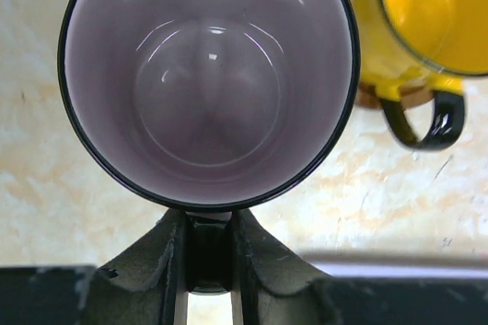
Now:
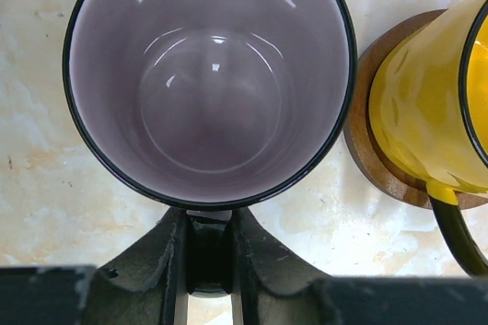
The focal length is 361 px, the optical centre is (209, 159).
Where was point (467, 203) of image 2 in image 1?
[414, 107]
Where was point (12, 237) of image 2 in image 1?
[30, 161]
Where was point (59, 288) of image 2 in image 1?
on the gripper
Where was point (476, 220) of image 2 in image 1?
[424, 123]
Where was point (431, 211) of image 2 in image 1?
[386, 118]
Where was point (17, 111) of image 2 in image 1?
[25, 52]
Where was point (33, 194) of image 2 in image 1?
[45, 123]
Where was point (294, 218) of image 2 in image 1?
hidden
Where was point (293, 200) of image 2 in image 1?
hidden
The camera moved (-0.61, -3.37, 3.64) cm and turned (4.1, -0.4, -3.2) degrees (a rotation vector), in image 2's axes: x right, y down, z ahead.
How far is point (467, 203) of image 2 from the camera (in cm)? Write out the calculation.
In image 1: (414, 107)
Lens distortion: small
Corrected for the turn = (414, 107) rotated by (-4.1, 0.4, 3.2) degrees = (418, 145)
Parallax in y = 145 - 203 = -58 px
Pixels from centre = 145 - 159 = -14 px
Depth = (focal length · move down - pixels from centre · move ahead) / parallax = (361 · (-3.37) - (-14) · 3.64) / (-58) = (-1216.57 - (-50.96)) / (-58) = -1165.61 / (-58) = 20.1 cm
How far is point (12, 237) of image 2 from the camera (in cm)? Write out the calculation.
In image 1: (30, 161)
Lens distortion: small
Corrected for the turn = (30, 161) rotated by (-4.1, 0.4, 3.2) degrees = (32, 177)
Parallax in y = 177 - 237 = -60 px
Pixels from centre = 177 - 159 = 18 px
Depth = (focal length · move down - pixels from centre · move ahead) / parallax = (361 · (-3.37) - 18 · 3.64) / (-60) = (-1216.57 - 65.52) / (-60) = -1282.09 / (-60) = 21.4 cm
